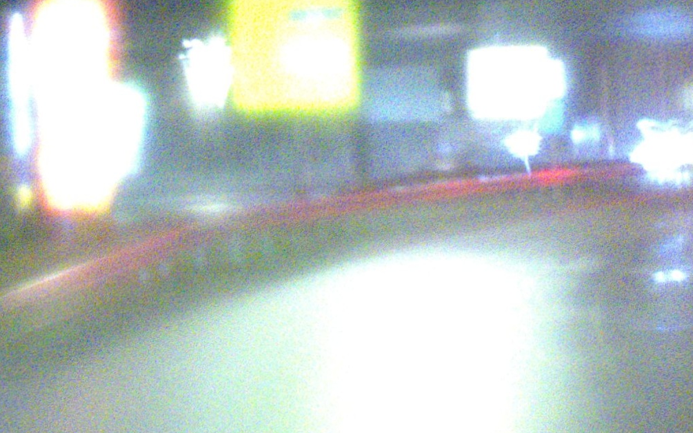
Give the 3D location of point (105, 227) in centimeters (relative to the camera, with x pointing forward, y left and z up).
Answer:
(3767, 386, -18)

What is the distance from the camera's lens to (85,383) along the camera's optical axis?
53.5 ft

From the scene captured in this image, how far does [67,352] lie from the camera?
17880 mm

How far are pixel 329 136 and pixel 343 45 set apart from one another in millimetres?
1782

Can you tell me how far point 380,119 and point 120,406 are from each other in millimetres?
31682

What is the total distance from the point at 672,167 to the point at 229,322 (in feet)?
55.7

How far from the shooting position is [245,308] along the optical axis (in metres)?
46.0

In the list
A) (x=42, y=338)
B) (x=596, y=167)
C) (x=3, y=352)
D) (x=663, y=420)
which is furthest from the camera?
(x=596, y=167)

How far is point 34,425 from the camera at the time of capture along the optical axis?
44.5 ft

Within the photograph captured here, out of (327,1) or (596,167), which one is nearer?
(327,1)

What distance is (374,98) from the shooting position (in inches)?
1807

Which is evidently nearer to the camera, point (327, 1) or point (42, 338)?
point (42, 338)

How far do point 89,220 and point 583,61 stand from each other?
2413cm

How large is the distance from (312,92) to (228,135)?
6.18 feet

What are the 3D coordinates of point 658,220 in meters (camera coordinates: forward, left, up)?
(59.18, -7.77, -0.12)

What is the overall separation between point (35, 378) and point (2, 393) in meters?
1.55

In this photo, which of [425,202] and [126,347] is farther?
[425,202]

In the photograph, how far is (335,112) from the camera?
46.1 meters

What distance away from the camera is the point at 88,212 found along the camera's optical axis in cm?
3771

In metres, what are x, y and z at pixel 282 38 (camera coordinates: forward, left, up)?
(46.23, 1.25, 3.45)

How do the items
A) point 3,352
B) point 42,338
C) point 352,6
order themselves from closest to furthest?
point 3,352 < point 42,338 < point 352,6

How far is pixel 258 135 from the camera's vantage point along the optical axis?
46361mm

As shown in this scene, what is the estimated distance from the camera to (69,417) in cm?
1398
